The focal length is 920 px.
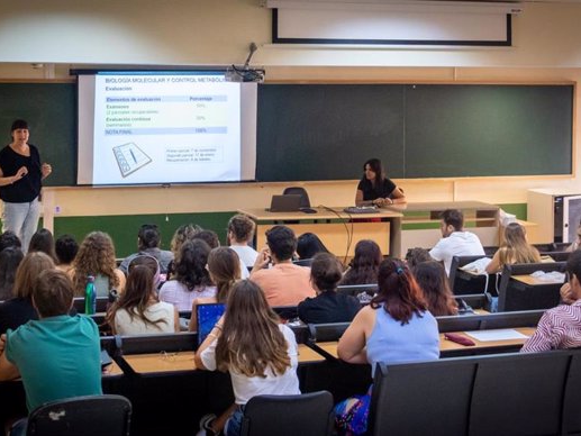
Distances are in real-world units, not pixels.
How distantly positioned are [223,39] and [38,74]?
97.3 inches

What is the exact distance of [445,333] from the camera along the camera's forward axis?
513 centimetres

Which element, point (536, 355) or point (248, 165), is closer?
point (536, 355)

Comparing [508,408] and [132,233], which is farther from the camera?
[132,233]

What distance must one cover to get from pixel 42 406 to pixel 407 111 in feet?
27.9

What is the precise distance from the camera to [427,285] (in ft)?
17.2

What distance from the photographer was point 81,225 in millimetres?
10529

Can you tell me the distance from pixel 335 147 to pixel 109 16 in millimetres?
3701

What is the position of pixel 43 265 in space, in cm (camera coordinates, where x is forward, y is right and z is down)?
(448, -121, 23)

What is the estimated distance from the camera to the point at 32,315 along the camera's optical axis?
175 inches

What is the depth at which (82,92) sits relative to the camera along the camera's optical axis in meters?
10.1

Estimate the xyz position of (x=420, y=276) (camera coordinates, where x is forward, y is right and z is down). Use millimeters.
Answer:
(5217, 740, 335)

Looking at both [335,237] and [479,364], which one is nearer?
[479,364]

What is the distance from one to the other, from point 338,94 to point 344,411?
281 inches

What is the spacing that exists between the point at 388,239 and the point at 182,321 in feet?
17.4

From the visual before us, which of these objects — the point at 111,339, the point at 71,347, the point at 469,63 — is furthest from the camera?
the point at 469,63

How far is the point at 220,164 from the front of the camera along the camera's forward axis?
1076 cm

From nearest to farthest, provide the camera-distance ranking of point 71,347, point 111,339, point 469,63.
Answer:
point 71,347 < point 111,339 < point 469,63

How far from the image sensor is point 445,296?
5294 mm

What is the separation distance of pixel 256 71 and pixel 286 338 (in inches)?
200

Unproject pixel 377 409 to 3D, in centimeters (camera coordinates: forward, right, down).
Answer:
(409, 39, 85)

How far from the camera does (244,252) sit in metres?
7.24

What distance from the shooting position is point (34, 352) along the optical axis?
3.76 metres
